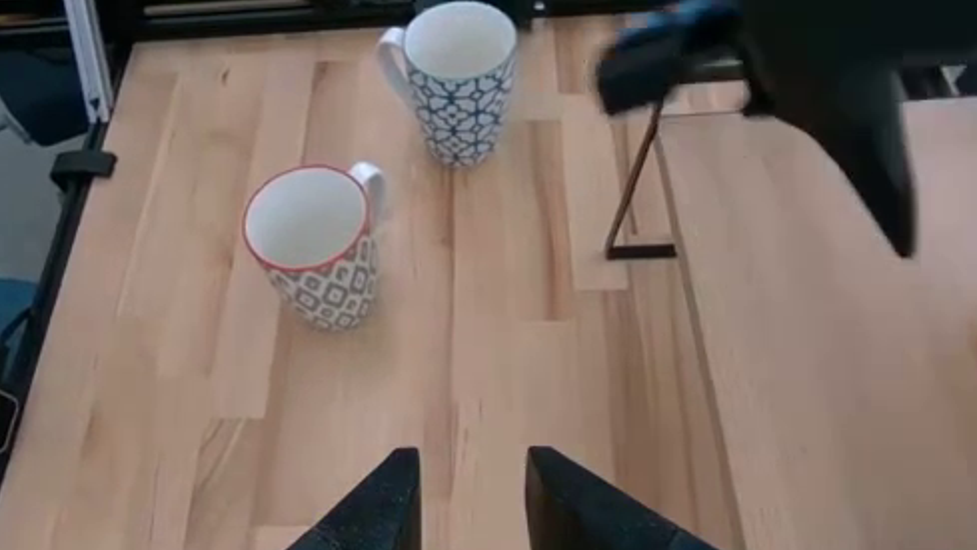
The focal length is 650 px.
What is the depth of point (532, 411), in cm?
46.7
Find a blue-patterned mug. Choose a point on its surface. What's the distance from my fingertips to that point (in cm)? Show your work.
Where the fingertips would meet: at (478, 470), depth: about 10.9 cm
Blue-patterned mug: at (456, 45), depth: about 50.2 cm
Forward = object depth - fingertip depth = 50.2 - 10.9 = 39.3 cm
Right of the fingertips: about 2.1 cm
Down from the fingertips: about -26.3 cm
Distance = sqrt(forward^2 + right^2 + down^2) = sqrt(39.3^2 + 2.1^2 + (-26.3)^2) = 47.3 cm
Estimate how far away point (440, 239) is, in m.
0.54
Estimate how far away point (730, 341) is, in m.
0.32
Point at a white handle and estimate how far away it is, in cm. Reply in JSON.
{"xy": [390, 53], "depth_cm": 50.5}
